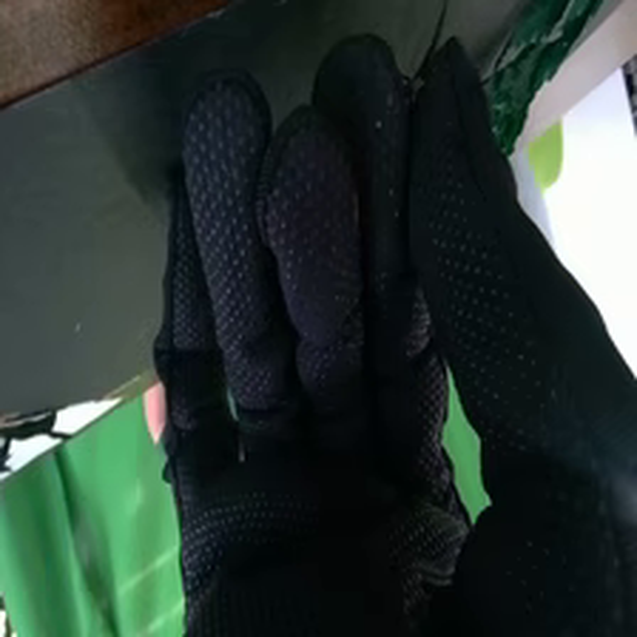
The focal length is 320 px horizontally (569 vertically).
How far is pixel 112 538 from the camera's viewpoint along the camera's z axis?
4.276 ft

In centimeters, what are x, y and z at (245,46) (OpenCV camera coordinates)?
(-1.9, -3.7, 7.9)

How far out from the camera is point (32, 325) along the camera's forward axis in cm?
13.5

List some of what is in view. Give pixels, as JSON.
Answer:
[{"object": "thin stem", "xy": [439, 27]}]

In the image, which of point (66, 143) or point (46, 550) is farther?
point (46, 550)

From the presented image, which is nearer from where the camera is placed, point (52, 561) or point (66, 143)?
point (66, 143)

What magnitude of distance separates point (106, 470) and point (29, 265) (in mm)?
1485

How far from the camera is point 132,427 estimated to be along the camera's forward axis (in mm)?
1322

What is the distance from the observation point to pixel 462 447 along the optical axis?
1.461 m

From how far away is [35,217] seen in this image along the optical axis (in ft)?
0.295

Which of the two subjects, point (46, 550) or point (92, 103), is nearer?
point (92, 103)

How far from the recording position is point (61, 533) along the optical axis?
1.267 metres

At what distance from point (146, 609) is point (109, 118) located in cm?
154.4

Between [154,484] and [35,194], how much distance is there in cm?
144.0

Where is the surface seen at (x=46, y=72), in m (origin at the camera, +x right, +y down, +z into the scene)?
(-0.054, -0.027, 0.063)

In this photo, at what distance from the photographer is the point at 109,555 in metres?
1.297

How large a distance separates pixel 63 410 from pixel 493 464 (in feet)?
1.067

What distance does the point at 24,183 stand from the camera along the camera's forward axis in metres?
0.079
